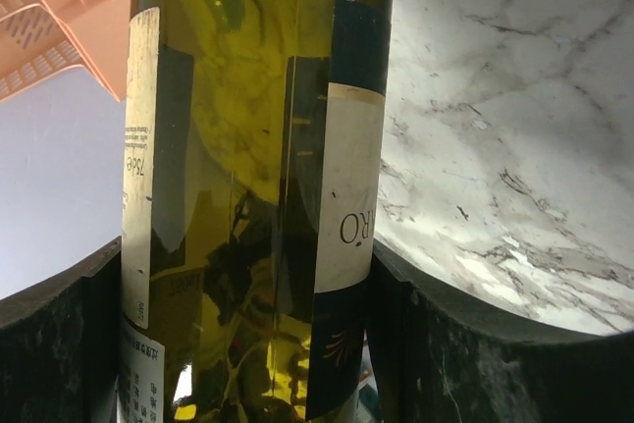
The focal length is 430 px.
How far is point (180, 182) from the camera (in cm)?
9.2
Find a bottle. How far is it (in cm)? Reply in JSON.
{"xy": [261, 25], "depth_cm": 9.0}
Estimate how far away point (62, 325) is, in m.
0.09
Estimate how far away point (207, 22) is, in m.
0.09
